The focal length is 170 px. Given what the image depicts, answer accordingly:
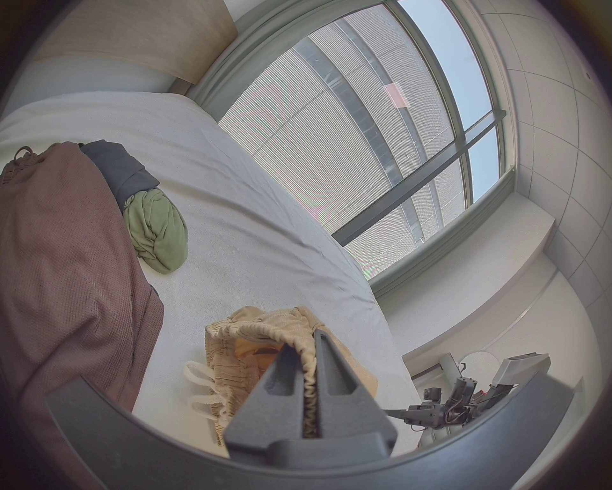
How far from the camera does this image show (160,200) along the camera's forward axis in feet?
0.65

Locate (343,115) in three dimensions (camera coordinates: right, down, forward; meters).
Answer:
(0.265, -0.911, 0.967)

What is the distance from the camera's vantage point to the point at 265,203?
63.9 cm

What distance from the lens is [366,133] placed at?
41.77 inches

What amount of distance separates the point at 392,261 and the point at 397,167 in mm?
1061

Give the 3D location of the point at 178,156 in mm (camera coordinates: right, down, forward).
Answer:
(-334, -235, 335)

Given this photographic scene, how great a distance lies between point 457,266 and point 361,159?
1716 millimetres

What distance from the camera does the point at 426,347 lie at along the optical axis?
59.79 inches

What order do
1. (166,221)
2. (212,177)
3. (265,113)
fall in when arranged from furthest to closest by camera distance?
(265,113)
(212,177)
(166,221)

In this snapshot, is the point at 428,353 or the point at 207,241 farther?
the point at 428,353

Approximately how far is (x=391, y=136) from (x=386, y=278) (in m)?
1.44

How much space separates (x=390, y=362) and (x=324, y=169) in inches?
51.74

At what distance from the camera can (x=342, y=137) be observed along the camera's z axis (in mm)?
1061

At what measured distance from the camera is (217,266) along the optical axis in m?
0.28

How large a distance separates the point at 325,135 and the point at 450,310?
214.7cm

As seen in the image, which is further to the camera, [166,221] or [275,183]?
[275,183]

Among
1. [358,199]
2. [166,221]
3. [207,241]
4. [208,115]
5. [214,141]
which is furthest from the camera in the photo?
[358,199]

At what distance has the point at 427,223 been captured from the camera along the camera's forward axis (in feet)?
5.21

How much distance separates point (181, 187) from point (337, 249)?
3.532 feet

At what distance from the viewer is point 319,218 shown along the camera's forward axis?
4.819ft

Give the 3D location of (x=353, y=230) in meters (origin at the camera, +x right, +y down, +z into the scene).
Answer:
(0.441, -0.133, 1.470)

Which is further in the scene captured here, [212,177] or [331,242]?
[331,242]

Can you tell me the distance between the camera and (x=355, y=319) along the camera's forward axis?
0.65m
